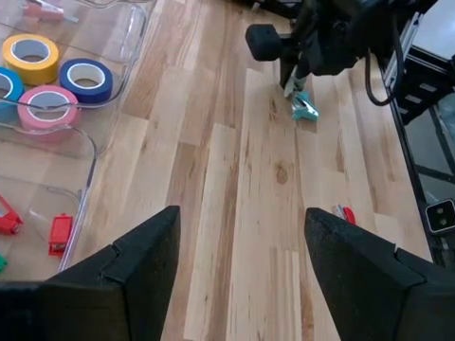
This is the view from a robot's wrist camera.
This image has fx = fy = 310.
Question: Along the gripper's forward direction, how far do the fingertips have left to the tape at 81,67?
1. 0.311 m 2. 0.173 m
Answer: 1.

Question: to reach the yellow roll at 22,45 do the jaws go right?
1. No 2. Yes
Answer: 1.

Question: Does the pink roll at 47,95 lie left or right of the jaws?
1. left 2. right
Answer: 1.

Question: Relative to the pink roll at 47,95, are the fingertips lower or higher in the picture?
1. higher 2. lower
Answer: 2.

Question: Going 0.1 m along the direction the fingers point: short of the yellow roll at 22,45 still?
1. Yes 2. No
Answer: 1.

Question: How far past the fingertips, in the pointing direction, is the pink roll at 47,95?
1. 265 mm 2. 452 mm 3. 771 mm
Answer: 1.

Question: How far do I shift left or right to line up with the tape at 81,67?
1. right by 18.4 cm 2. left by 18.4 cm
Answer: 2.

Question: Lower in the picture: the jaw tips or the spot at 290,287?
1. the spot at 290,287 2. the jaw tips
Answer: 1.

